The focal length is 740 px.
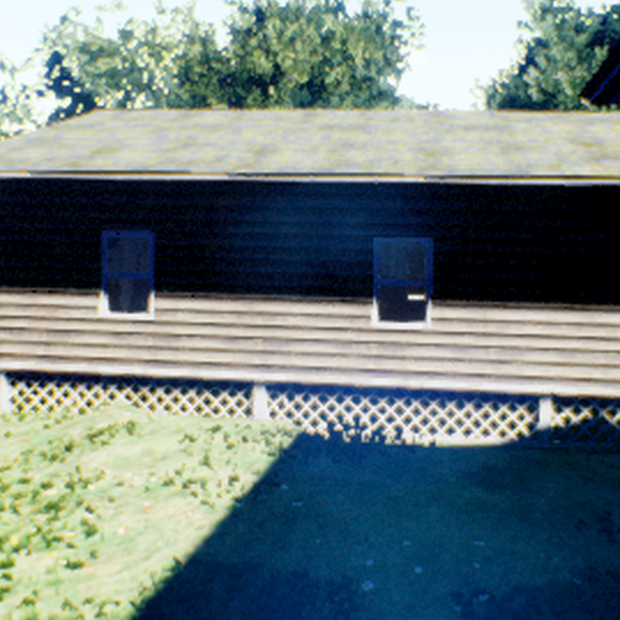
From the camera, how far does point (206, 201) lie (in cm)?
1334

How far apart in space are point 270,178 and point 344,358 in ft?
11.2

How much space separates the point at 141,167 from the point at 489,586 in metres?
9.37

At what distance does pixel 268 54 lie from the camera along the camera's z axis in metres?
31.6

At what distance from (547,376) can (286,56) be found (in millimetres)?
20785

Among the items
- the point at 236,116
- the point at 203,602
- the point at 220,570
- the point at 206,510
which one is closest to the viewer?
the point at 203,602

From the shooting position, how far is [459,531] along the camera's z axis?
6.24 m

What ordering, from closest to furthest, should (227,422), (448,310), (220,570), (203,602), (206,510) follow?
(203,602) → (220,570) → (206,510) → (227,422) → (448,310)

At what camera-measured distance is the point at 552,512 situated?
22.1 ft

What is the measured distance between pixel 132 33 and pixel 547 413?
96.9 feet

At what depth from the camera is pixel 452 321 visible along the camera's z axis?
12.6m

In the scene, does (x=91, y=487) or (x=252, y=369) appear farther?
(x=252, y=369)

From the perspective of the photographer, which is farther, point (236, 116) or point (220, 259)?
point (236, 116)

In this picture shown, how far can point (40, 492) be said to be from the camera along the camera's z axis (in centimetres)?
706

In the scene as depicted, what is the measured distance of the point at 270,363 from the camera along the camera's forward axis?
43.6 ft

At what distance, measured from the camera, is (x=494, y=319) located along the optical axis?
12504 millimetres

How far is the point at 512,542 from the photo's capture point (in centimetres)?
598

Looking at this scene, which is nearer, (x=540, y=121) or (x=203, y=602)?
(x=203, y=602)

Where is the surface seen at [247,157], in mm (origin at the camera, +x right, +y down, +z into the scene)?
(-1050, -2650, 12897)

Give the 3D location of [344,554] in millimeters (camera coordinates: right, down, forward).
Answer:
(281, 1895, 5734)

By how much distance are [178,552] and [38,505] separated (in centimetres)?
176

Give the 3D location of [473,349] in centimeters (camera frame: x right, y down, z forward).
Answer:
(285, 67, 1259)

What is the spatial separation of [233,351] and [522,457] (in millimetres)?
6178
